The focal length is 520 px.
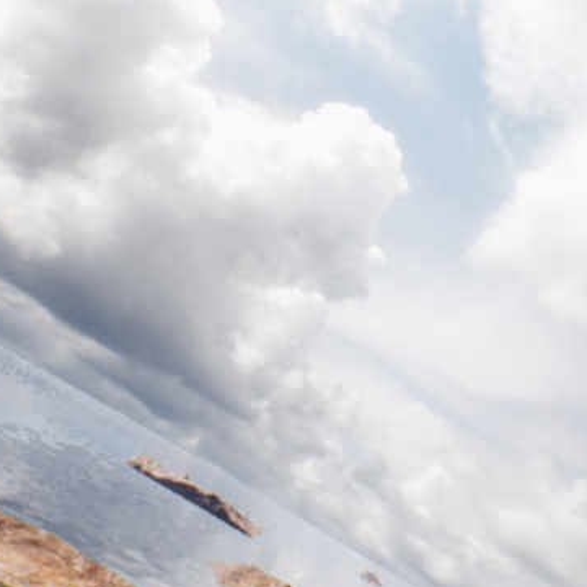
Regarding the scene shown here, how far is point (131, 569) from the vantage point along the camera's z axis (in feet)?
282

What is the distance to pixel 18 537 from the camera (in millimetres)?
46489

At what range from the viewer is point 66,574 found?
46.2 m

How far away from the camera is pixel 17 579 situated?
1636 inches

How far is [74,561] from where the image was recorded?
48.6 metres

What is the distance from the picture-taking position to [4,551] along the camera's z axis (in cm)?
4380

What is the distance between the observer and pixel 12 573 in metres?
41.9
